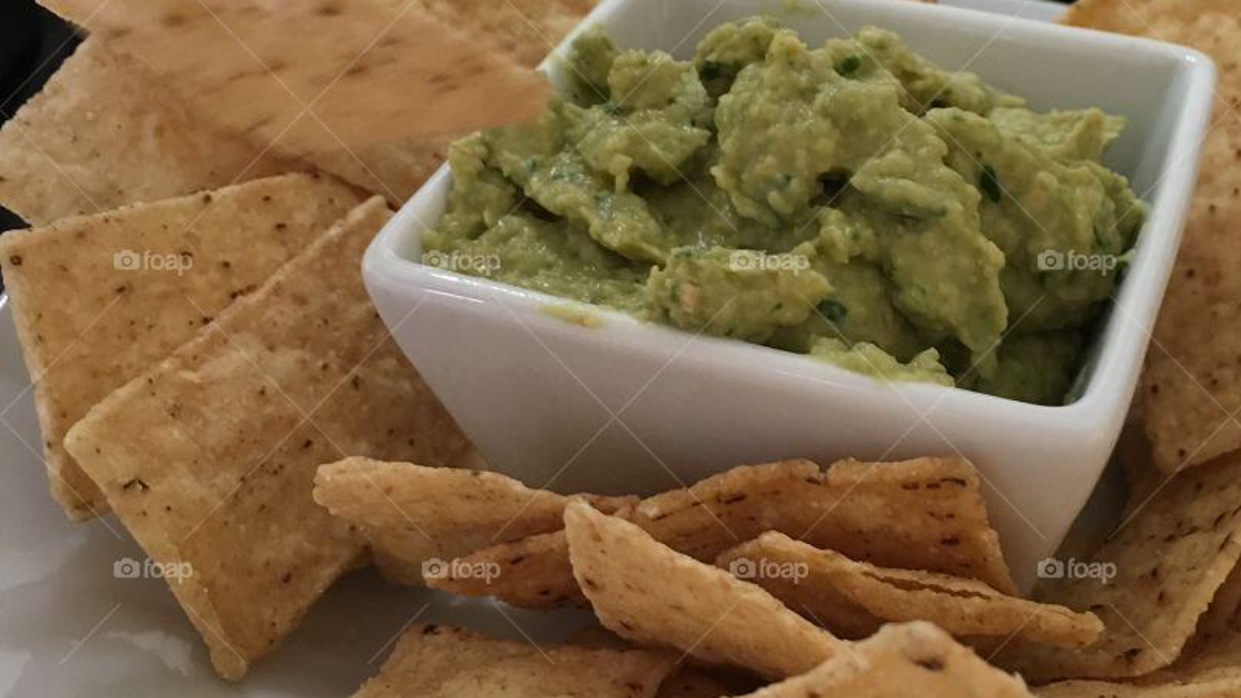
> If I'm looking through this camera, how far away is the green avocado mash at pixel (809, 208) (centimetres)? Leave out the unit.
37.9
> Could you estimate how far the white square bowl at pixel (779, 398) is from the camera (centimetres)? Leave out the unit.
36.3
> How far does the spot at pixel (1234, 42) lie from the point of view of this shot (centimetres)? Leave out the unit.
44.0
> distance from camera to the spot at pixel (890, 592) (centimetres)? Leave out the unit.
35.0
